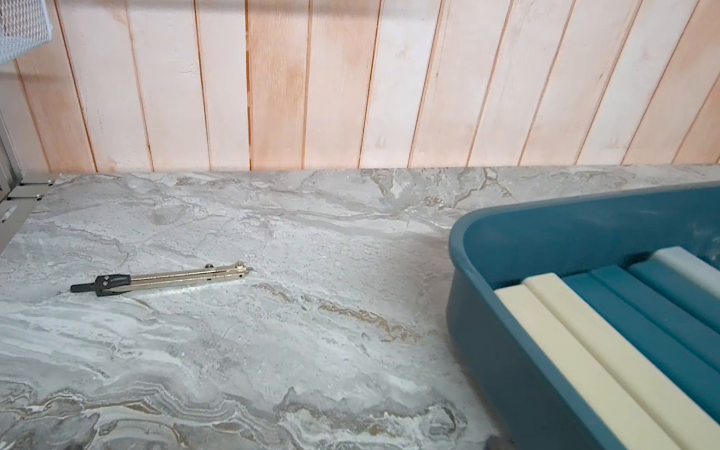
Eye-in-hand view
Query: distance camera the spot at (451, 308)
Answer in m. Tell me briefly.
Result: The z-distance from the camera to the spot at (451, 308) is 0.254 m.
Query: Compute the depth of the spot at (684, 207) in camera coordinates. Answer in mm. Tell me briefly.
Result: In camera coordinates, the spot at (684, 207) has a depth of 310 mm.
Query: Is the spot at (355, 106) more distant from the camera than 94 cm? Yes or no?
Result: no
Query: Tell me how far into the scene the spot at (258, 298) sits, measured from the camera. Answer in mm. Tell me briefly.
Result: The distance from the camera to the spot at (258, 298) is 280 mm.
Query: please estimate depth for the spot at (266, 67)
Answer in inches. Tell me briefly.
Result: In this image, the depth of the spot at (266, 67) is roughly 15.7 in.
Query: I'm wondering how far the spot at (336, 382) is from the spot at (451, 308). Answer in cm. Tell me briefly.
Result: The straight-line distance between the spot at (451, 308) and the spot at (336, 382) is 8.2 cm.
